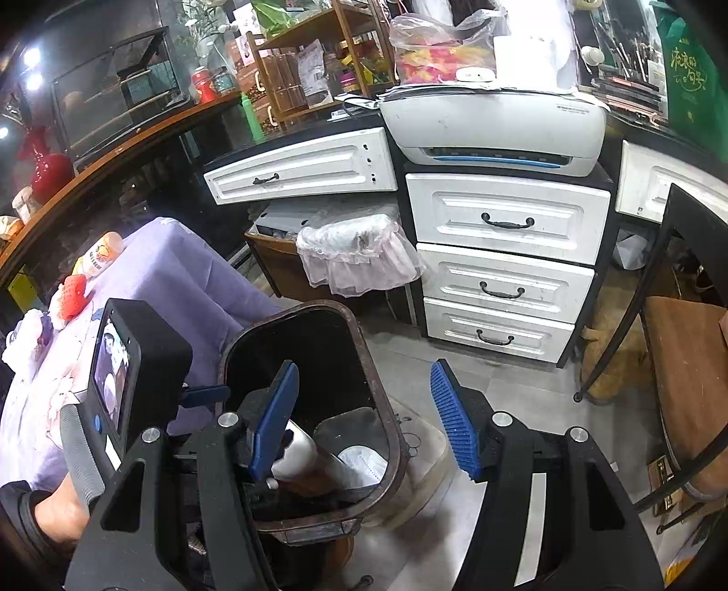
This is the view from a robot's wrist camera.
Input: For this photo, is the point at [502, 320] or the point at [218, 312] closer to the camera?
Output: the point at [218, 312]
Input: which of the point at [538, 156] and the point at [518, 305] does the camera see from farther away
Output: the point at [518, 305]
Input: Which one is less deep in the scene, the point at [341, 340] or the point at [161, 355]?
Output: the point at [161, 355]
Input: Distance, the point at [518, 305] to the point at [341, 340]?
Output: approx. 17.9 inches
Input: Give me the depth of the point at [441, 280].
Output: approx. 27.2 inches
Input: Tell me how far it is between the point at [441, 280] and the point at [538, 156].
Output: approx. 15.5 inches
